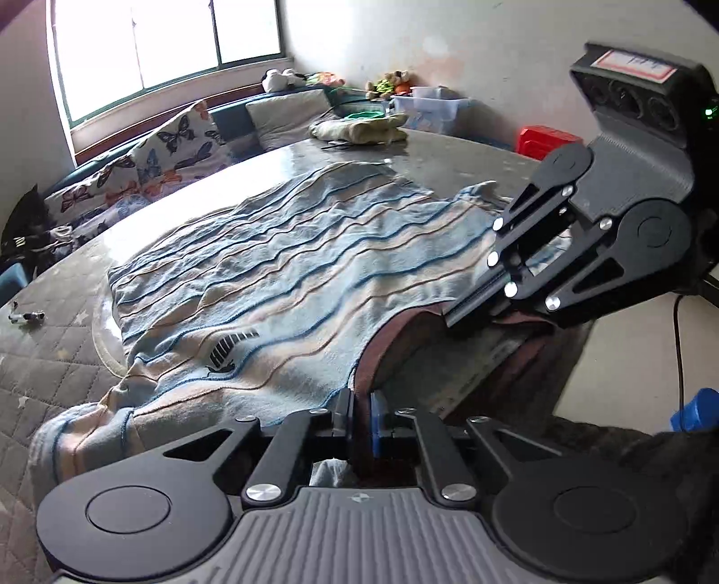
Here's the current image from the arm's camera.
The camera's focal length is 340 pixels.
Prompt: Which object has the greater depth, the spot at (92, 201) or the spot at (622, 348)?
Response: spot at (92, 201)

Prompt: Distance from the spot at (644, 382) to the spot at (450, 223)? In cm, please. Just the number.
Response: 117.8

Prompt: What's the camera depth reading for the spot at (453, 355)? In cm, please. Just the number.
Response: 19.8

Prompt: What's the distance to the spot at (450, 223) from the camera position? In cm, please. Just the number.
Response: 34.6

